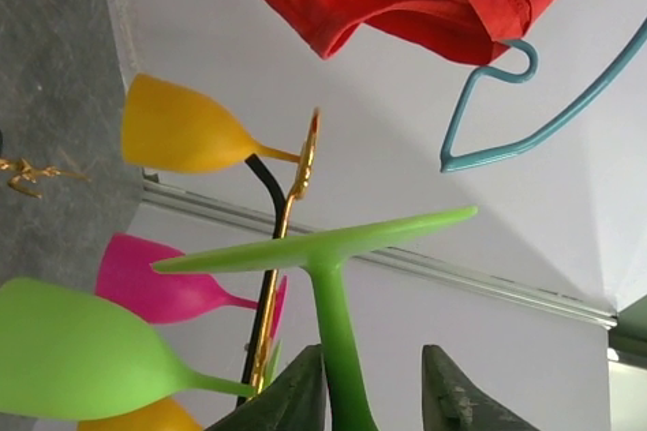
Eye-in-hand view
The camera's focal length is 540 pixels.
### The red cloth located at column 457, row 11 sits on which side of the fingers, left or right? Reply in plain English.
Going by the photo, right.

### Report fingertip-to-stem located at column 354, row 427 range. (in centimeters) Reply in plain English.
About 2.4 centimetres.

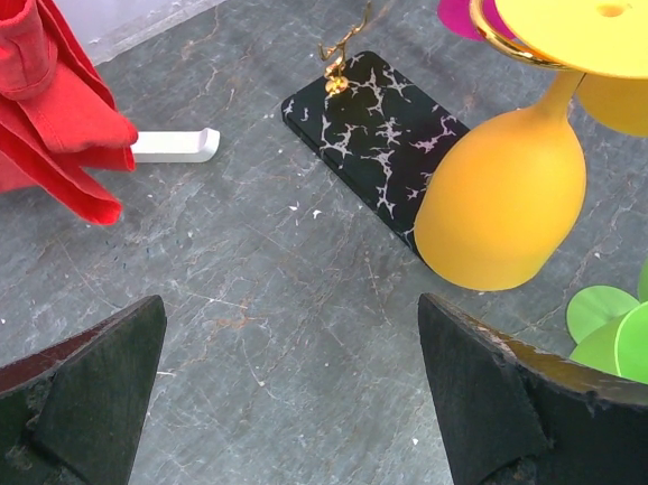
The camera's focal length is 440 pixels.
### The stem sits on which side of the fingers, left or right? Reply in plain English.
Going by the photo, right.

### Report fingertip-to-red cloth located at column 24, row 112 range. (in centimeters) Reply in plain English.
About 22.4 centimetres.

